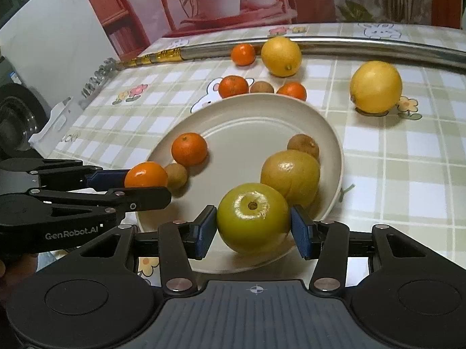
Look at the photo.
**After mirroring the image left-to-right, would the yellow-green apple sit to the left or right of the orange at (145, 174)?**
left

**If a cover slid in from the right edge of the image, would the orange at (145, 174) be hidden before or after the yellow-green apple?**
after

**Suppose you list the objects from nearest to farthest relative to the camera. Is the yellow-green apple listed earlier than the orange at (145, 174)?**
yes

